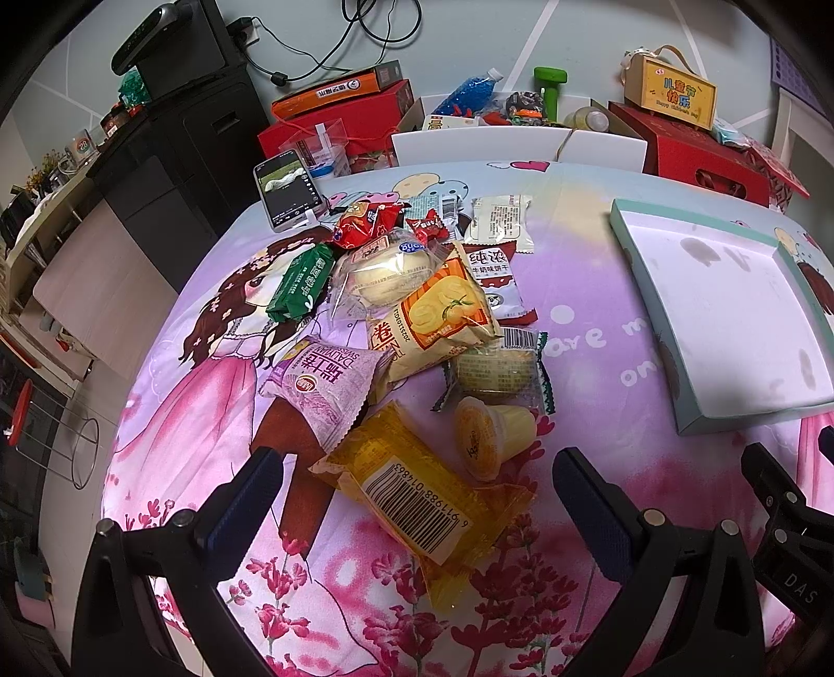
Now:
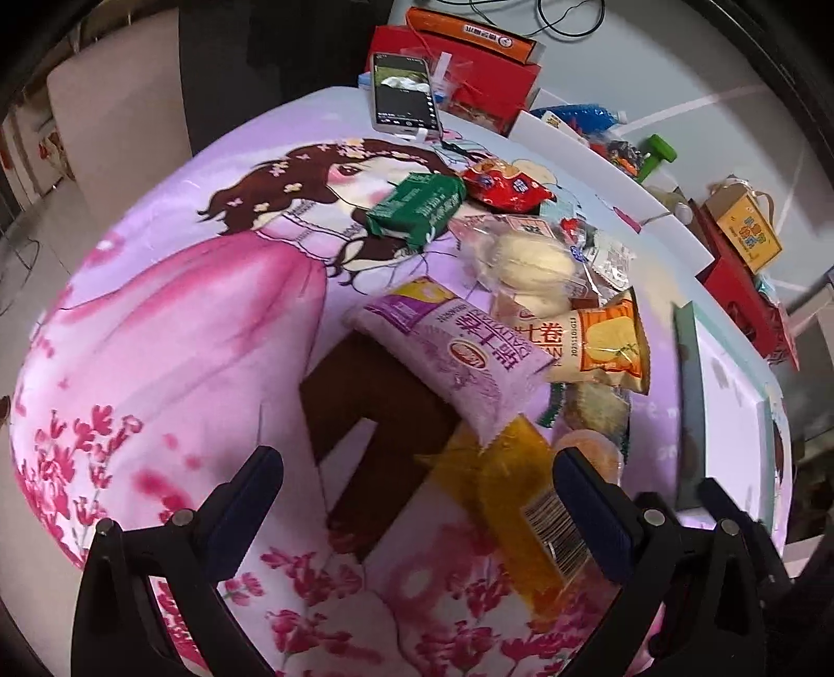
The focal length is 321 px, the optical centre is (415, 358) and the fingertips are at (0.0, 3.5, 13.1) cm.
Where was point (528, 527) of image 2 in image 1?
[373, 505]
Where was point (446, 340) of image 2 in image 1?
[294, 380]
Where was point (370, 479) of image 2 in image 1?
[299, 496]
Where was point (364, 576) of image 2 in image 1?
[308, 570]
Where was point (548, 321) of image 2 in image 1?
[378, 323]
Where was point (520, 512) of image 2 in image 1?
[366, 494]
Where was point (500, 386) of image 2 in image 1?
[326, 397]
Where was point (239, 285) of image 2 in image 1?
[207, 398]
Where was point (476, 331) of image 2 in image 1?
[312, 364]
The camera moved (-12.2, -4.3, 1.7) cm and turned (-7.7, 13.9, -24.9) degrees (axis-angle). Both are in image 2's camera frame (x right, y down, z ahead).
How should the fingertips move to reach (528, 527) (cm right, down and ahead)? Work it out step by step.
Same point in image 1: (373, 505)
Lens distortion: too large to triangulate
Depth by eye: about 11.5 cm
Right of the camera: about 4.7 cm
Down from the camera: about 7.1 cm
Offset = (right, down, depth) - fingertips = (4.7, 7.1, 11.5) - (0.0, 3.5, 13.1) = (4.7, 3.6, -1.6) cm
Between the fingers? no
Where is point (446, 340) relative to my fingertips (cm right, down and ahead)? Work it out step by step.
Same point in image 1: (294, 380)
Lens distortion: small
With the camera's turn undone = (294, 380) rotated by (7.7, -13.9, 24.9) degrees = (207, 259)
Shift in x = 207 - 446 = -239 px
Pixels from centre = 207 - 415 = -208 px
Depth = (focal length * move right - pixels from centre * move ahead) / shift = (321 * (-12.2) - (-208) * 1.7) / (-239) = (-3916.2 - (-353.6)) / (-239) = -3562.6 / (-239) = 14.9 cm
Right of the camera = (x - centre x) * depth / focal length = (446 - 415) * 14.9 / 321 = 1.4 cm
Down from the camera = (y - centre y) * depth / focal length = (340 - 358) * 14.9 / 321 = -0.8 cm
Offset = (right, down, depth) - fingertips = (1.4, -0.8, 14.9) - (0.0, 3.5, 13.1) = (1.4, -4.3, 1.8) cm
Between the fingers? no
